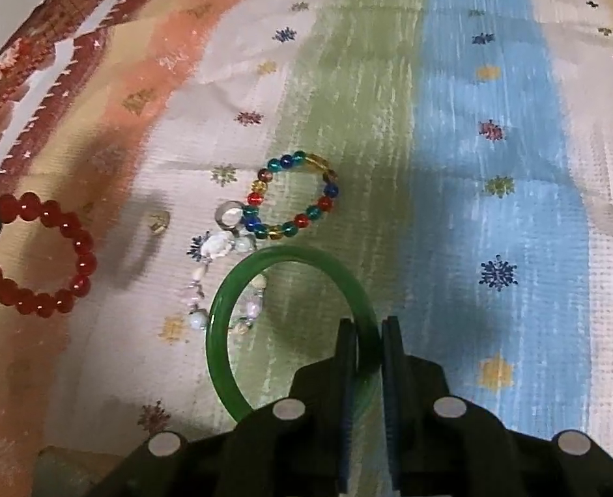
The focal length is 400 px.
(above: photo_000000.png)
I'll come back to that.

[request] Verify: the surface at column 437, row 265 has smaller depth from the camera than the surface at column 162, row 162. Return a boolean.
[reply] True
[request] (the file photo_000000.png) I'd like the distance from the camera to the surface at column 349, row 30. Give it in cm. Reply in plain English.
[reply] The surface at column 349, row 30 sits about 34 centimeters away.
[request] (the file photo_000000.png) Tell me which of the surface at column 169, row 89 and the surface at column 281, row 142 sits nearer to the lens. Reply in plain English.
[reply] It looks like the surface at column 281, row 142 is nearer.
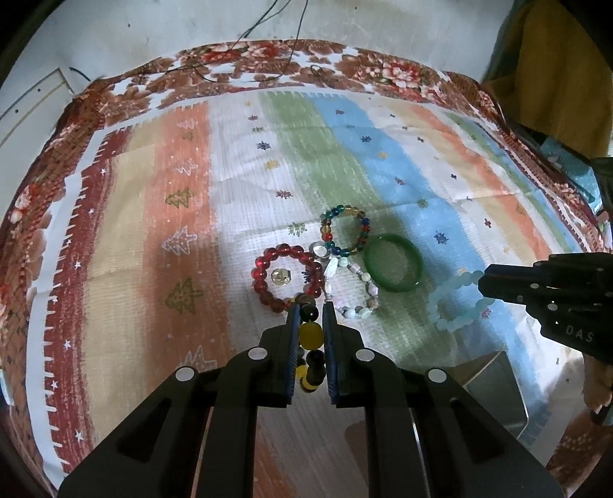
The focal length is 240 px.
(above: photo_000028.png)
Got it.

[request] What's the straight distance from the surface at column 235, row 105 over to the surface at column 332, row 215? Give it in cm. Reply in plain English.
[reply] Straight line: 35 centimeters.
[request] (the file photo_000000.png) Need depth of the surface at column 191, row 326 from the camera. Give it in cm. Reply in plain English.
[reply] That's 24 centimeters.
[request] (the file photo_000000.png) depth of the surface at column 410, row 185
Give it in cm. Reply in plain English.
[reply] 25 centimeters from the camera.
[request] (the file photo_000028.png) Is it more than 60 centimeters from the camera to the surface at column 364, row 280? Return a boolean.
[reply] False
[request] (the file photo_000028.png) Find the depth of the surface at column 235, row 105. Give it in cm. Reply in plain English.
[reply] Around 41 centimeters.
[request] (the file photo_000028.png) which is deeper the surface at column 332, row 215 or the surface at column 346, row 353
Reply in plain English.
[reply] The surface at column 332, row 215 sits farther back.
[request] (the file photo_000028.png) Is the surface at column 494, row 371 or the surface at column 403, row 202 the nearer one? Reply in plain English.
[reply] That's the surface at column 494, row 371.
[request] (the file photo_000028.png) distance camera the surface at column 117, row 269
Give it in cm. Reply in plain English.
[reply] Depth: 20 centimeters.
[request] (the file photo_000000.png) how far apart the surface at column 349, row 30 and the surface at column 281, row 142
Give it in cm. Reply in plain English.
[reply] About 15 centimeters, straight-line.
